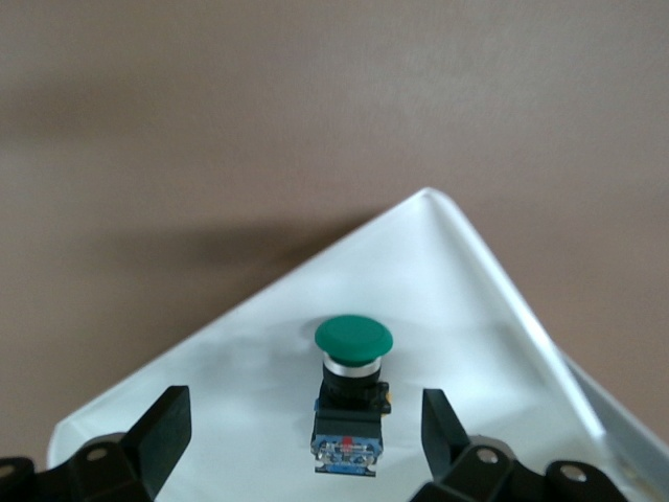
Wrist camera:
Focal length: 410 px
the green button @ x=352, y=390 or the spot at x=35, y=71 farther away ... the spot at x=35, y=71
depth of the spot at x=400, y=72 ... 268 millimetres
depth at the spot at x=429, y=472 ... 250 millimetres
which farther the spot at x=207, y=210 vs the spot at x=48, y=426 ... the spot at x=48, y=426
